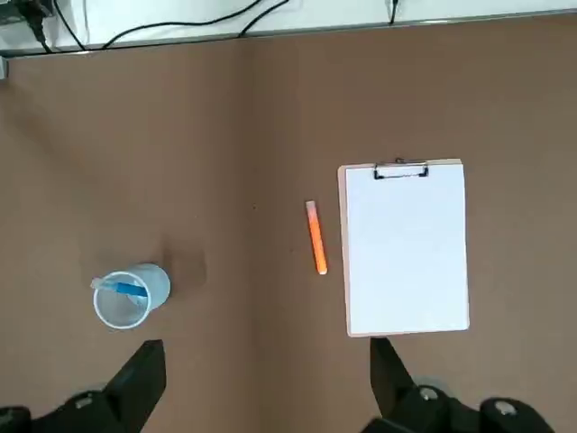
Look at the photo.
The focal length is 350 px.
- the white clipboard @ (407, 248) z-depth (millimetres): 628
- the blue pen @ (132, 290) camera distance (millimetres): 553
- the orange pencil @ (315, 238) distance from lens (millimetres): 625
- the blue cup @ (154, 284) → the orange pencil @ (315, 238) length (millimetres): 281
